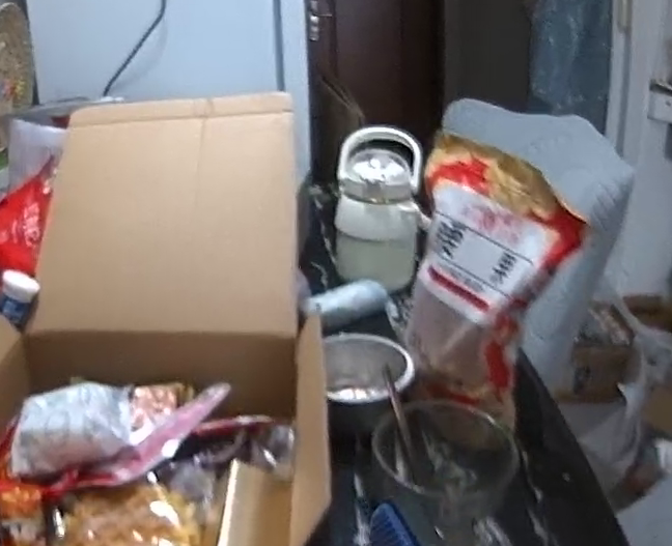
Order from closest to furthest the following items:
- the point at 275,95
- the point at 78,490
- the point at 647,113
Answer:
1. the point at 78,490
2. the point at 275,95
3. the point at 647,113

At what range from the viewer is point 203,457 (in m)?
0.424

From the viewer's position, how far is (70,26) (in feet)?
3.436

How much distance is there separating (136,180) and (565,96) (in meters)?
1.936

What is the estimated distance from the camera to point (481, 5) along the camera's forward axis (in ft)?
11.156

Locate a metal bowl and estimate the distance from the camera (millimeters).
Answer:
(366, 370), 585 millimeters

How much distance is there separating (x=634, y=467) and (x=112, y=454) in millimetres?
1535

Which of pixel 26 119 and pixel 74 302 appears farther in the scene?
pixel 26 119

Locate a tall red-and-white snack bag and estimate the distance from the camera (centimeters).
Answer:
(491, 256), 49.2 centimeters

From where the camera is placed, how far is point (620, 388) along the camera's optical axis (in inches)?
62.47

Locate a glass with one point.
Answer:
(449,463)

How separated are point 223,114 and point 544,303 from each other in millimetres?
439

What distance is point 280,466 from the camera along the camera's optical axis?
1.346ft

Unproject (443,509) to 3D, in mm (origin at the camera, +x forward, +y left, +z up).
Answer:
(329, -63, -125)

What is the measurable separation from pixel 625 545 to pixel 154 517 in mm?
353

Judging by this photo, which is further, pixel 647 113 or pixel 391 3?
pixel 391 3

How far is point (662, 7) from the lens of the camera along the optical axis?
1.766 meters

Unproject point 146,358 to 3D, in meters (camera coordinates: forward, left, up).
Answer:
(0.512, 0.157, -0.072)

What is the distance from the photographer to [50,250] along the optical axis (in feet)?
1.748

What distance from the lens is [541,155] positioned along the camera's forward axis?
0.897 metres

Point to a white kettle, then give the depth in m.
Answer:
[376, 204], 0.736 m
